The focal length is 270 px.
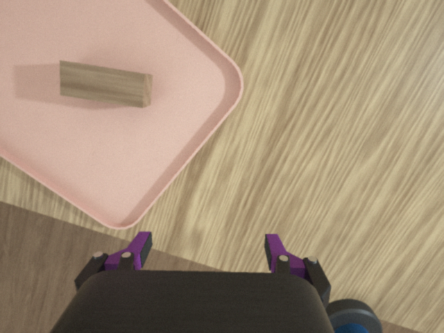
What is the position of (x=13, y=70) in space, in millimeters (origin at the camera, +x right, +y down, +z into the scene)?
(-209, -96, 273)

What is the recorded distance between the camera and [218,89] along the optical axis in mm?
280

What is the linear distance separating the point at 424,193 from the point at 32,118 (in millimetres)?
447

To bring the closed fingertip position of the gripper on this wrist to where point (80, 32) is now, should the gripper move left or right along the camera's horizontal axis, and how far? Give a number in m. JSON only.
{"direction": "left", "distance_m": 0.129}

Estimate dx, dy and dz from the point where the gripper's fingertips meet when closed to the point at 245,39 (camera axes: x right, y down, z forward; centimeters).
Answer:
(3.2, -17.2, 9.7)

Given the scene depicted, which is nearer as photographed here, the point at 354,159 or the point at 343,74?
the point at 343,74

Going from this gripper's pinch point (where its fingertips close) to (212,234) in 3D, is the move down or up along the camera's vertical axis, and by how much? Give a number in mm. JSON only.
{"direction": "down", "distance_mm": 38}

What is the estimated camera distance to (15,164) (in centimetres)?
29.2

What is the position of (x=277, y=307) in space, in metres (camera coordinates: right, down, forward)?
(0.019, 0.048, 0.091)

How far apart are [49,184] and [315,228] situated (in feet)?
1.03

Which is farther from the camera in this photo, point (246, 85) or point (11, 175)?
point (11, 175)

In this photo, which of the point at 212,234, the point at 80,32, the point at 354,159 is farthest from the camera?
the point at 212,234

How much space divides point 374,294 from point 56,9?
1.622 ft

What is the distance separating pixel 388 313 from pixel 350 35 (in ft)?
1.19

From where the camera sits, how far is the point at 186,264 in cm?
134.9

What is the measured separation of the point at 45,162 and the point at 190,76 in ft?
0.62

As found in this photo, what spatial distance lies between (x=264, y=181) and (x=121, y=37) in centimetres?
21.1

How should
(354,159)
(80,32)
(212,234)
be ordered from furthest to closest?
(212,234)
(354,159)
(80,32)

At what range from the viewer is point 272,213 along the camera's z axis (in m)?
0.33

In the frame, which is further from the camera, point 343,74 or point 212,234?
point 212,234

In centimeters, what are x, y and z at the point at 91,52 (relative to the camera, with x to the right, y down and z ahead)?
(-12.9, -11.3, 26.8)

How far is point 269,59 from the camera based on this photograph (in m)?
0.28

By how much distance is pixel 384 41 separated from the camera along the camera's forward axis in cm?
27.0

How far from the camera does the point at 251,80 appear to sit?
28.0cm

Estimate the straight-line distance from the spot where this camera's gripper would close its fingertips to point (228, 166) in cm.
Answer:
14.5

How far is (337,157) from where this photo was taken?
0.31m

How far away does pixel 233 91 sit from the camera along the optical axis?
0.28 meters
